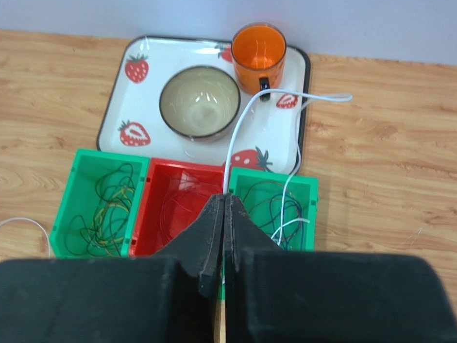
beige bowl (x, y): (x=199, y=102)
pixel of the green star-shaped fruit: No green star-shaped fruit visible.
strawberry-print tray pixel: (x=113, y=102)
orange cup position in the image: (x=258, y=48)
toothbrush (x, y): Not in this picture.
